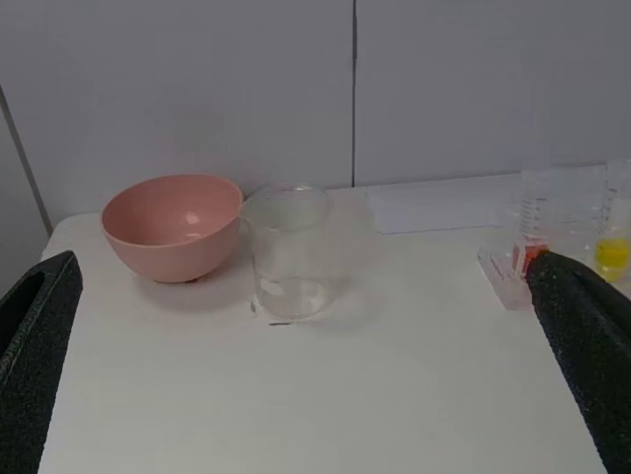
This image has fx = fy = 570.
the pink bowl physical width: 5.4 inches.
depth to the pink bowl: 25.3 inches.
